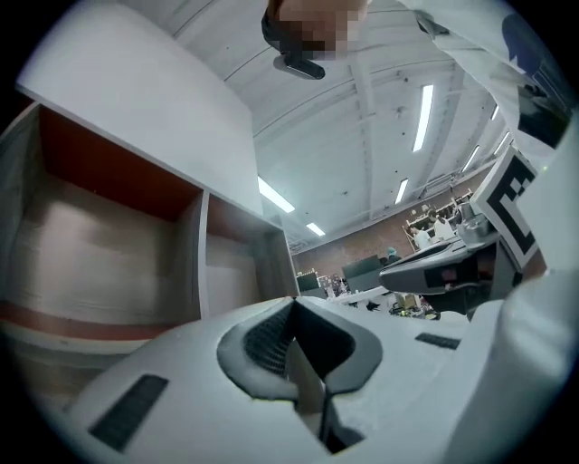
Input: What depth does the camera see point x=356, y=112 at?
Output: 153.8 cm
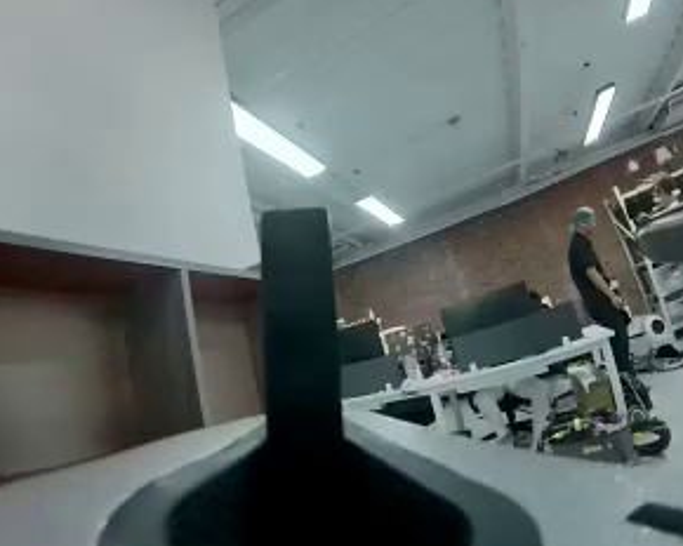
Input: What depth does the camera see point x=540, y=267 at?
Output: 477.6 cm
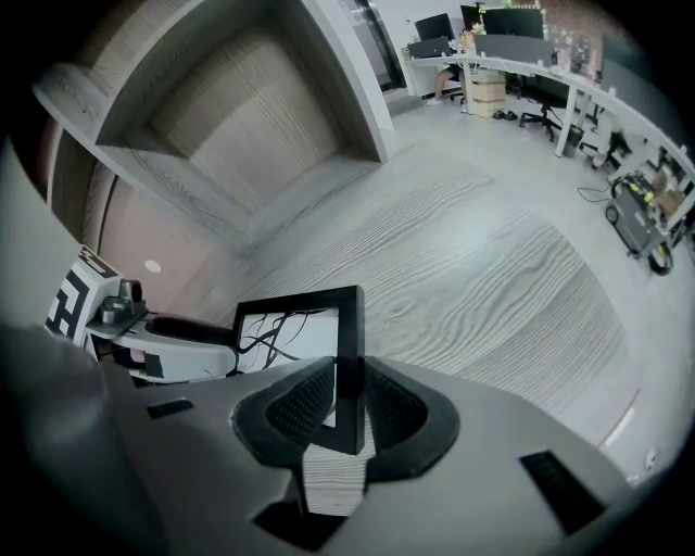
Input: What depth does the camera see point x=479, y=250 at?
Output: 11.0 cm
